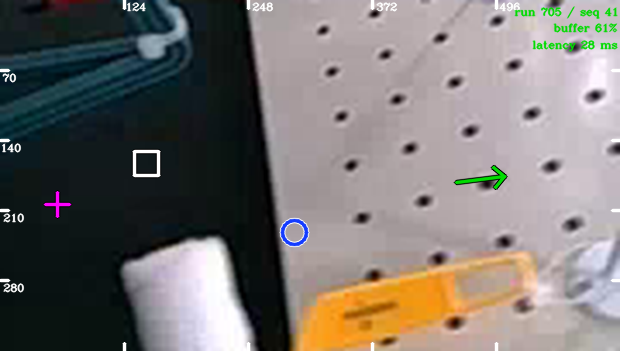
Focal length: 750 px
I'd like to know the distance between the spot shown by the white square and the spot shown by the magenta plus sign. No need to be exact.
Approximately 56 mm.

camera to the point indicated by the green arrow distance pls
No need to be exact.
Approximately 333 mm.

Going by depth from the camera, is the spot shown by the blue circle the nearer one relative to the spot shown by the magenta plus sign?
Yes.

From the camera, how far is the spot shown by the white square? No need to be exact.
Approximately 412 mm.

